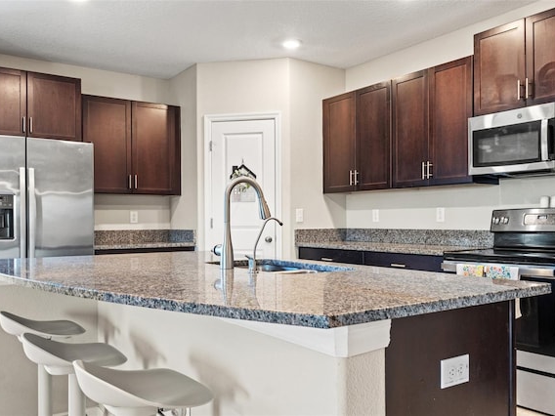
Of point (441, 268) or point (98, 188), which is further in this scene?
point (98, 188)

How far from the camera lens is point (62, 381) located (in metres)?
2.63

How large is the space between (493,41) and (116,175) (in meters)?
3.34

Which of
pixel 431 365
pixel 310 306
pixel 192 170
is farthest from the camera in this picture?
pixel 192 170

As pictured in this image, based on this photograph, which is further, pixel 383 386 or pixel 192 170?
pixel 192 170

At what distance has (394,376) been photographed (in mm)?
1306

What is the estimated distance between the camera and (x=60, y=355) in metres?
1.88

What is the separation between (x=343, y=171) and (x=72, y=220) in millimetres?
2360

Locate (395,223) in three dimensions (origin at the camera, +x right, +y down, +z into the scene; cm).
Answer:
(105, 13, 446)

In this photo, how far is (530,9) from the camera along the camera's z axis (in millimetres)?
3464

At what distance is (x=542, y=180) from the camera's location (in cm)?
339

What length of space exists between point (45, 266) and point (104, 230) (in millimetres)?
2759

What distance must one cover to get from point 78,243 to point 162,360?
231cm

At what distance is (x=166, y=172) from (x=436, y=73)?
8.77ft

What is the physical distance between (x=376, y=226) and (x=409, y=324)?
3343 millimetres

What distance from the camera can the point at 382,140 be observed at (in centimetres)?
420

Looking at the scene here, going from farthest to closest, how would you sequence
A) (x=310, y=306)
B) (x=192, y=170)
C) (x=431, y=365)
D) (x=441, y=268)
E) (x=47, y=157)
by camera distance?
(x=192, y=170)
(x=47, y=157)
(x=441, y=268)
(x=431, y=365)
(x=310, y=306)

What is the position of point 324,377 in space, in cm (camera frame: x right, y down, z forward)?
(12, 41, 121)

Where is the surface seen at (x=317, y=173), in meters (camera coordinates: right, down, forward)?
(0.37, -0.33, 4.72)

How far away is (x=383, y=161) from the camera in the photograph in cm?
418

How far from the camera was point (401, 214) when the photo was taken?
4414mm

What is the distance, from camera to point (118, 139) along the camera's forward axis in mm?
4679
